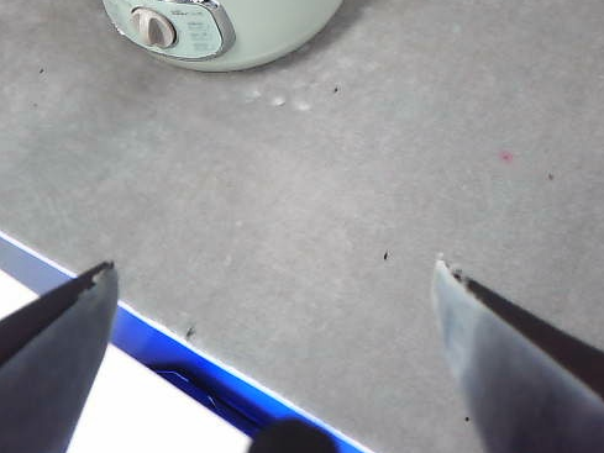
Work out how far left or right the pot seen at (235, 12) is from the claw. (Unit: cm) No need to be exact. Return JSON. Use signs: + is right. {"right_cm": -4}
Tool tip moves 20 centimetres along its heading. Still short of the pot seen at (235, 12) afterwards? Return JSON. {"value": true}
